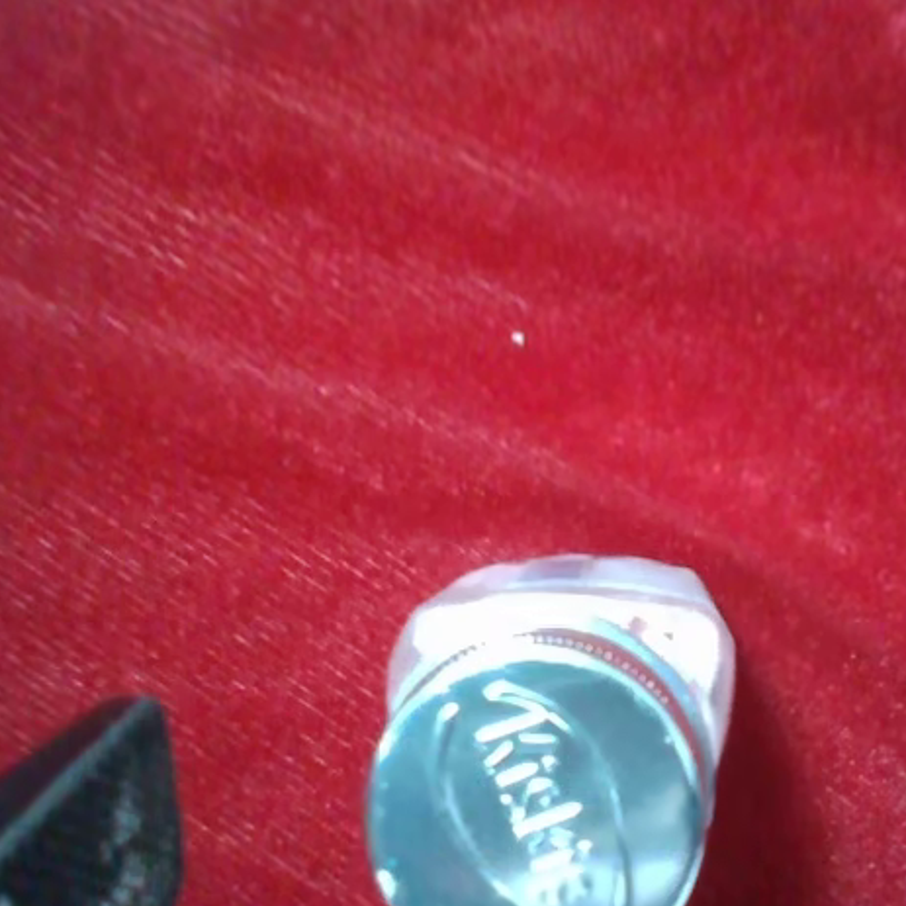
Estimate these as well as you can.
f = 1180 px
What's the left-right separation from the fingertips to the silver cap at (x=539, y=793)? A rough figure will do. Reply in plain English.
Maybe 7 millimeters left.
